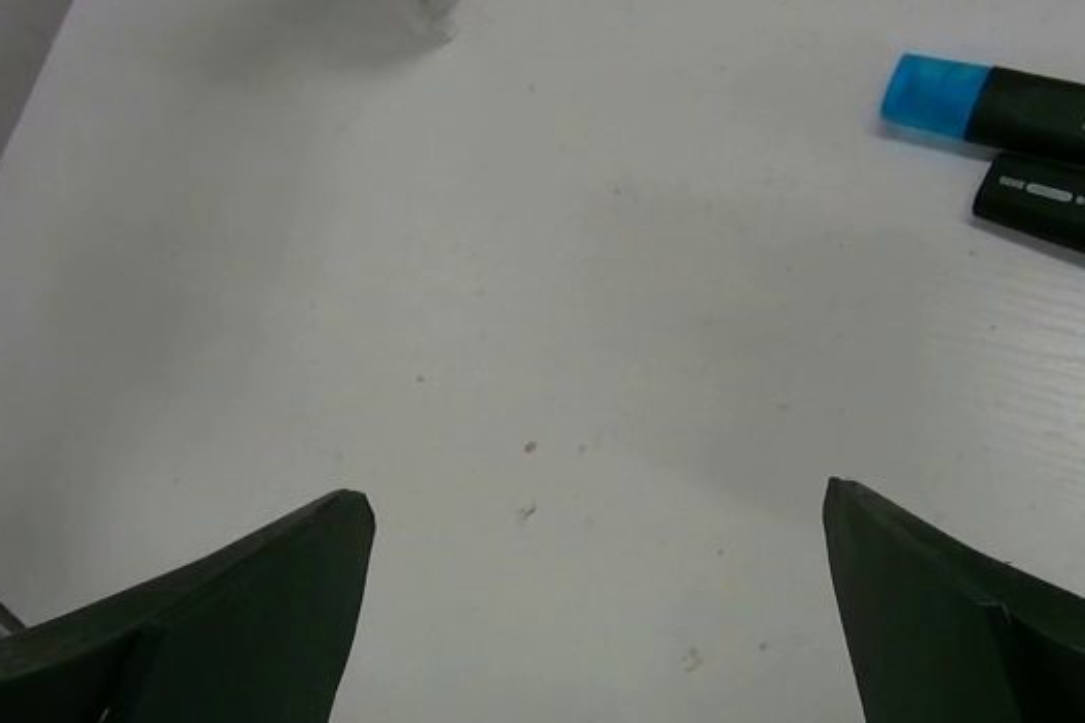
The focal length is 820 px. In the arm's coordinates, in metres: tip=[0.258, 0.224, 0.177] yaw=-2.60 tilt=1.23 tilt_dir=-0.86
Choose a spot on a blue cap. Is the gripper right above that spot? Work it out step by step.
Blue cap: at (932, 96)
Spot straight below the gripper: (805, 579)
Error right in the image ~ 0.064 m
Error up in the image ~ 0.159 m
Image right, in the arm's axes = (cos(yaw), sin(yaw)) = (cos(-2.60), sin(-2.60)) = (-0.857, -0.516)
Image up, in the arm's axes = (-sin(yaw), cos(yaw)) = (0.516, -0.857)
Move = error right * image right + error up * image up = 0.064 * (-0.857, -0.516) + 0.159 * (0.516, -0.857) = (0.027, -0.169) m
Goal = tip + move = (0.258, 0.224) + (0.027, -0.169) = (0.285, 0.055) m
Length of the move = sqrt(0.027**2 + (-0.169)**2) = 0.171 m
Lined up (within 0.02 m)? 0.171 >= 0.02, so no
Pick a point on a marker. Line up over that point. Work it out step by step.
Marker: at (990, 106)
Spot straight below the gripper: (805, 579)
Error right in the image ~ 0.081 m
Error up in the image ~ 0.148 m
Image right, in the arm's axes = (cos(yaw), sin(yaw)) = (cos(-2.60), sin(-2.60)) = (-0.857, -0.516)
Image up, in the arm's axes = (-sin(yaw), cos(yaw)) = (0.516, -0.857)
Move = error right * image right + error up * image up = 0.081 * (-0.857, -0.516) + 0.148 * (0.516, -0.857) = (0.007, -0.169) m
Goal = tip + move = (0.258, 0.224) + (0.007, -0.169) = (0.265, 0.055) m
Length of the move = sqrt(0.007**2 + (-0.169)**2) = 0.169 m
Already lined up (within 0.02 m)? 0.169 >= 0.02, so no
